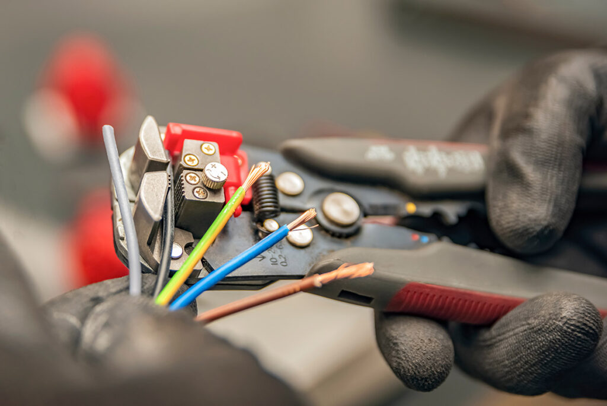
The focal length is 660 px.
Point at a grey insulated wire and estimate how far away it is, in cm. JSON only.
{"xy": [124, 212], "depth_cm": 17.2}
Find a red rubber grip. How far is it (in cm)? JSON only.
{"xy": [451, 304], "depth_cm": 21.9}
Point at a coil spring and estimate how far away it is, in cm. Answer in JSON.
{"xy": [265, 198], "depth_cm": 20.6}
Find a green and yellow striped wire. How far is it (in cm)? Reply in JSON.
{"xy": [208, 236], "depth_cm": 17.6}
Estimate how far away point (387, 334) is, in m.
0.223
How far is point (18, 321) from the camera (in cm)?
13.7
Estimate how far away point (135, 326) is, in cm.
14.5
